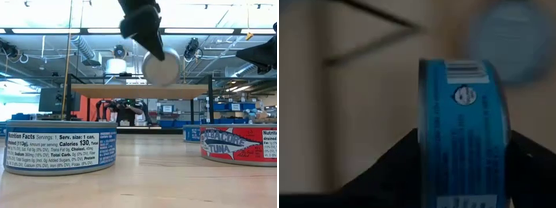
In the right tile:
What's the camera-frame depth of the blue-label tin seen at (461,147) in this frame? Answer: 3.5 inches
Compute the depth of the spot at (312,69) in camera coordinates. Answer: 20.7 inches
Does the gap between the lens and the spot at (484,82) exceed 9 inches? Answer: No
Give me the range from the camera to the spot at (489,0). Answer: 10.8 inches
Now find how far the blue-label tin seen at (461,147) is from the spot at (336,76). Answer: 16.3 inches
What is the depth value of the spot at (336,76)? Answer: 18.5 inches
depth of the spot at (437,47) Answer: 12.7 inches
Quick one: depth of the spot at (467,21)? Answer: 11.5 inches
